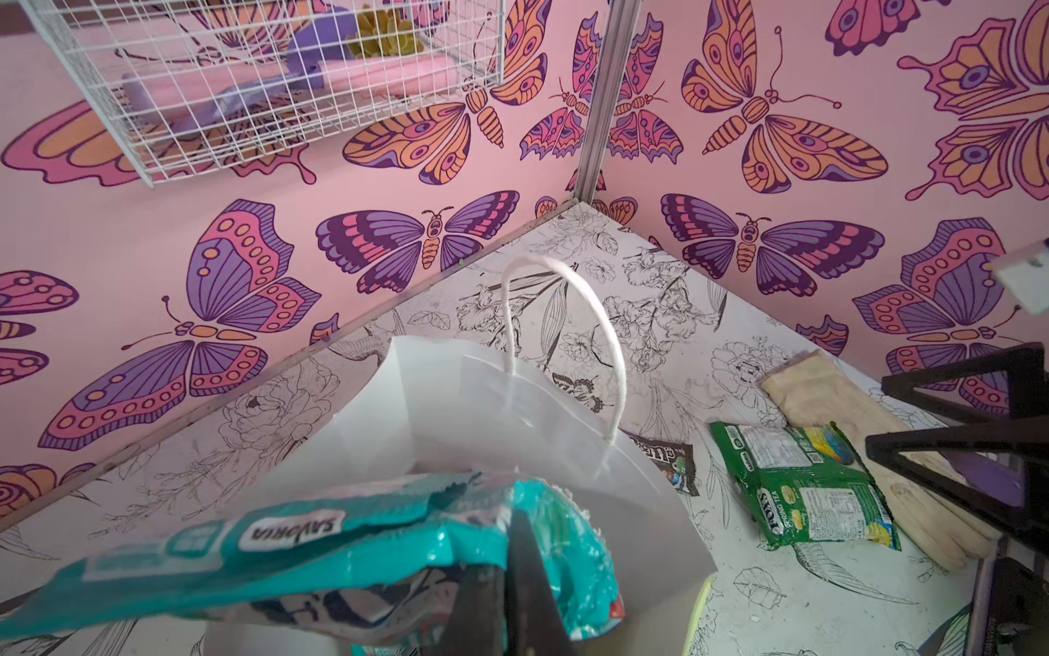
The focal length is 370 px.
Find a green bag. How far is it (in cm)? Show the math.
Position in the image: (814, 495)
Edges: (804, 541), (805, 428)
Span in pixels = √((805 − 804)² + (541 − 428)²) = 113 px
True span ≈ 12.6 cm
Distance = focal length × true span ÷ span in pixels = 370 × 12.6 ÷ 113 = 41.3 cm
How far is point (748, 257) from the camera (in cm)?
65.8
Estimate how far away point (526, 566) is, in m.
0.072
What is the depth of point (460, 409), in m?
0.251
